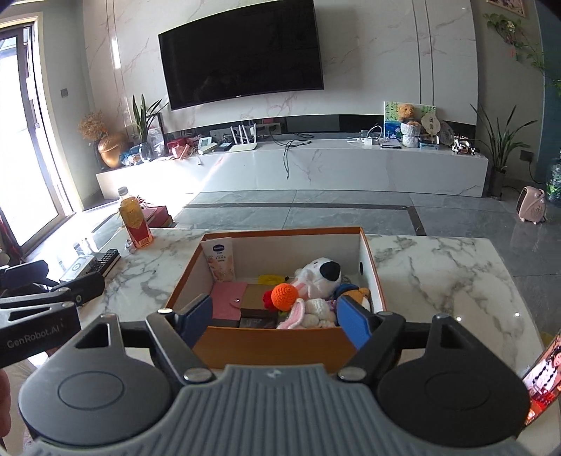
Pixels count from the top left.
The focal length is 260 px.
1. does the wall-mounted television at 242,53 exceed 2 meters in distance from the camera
No
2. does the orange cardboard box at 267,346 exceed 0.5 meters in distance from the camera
No
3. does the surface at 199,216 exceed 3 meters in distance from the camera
No
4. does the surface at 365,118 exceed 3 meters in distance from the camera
No
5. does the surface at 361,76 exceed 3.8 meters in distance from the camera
No
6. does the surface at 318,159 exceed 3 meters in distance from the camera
No
